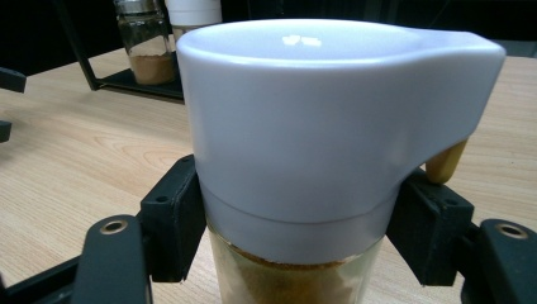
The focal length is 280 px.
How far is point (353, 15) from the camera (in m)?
1.97
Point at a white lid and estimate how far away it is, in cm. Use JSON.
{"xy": [190, 13], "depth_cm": 28.4}
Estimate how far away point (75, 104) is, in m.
0.36
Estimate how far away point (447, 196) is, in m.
0.07
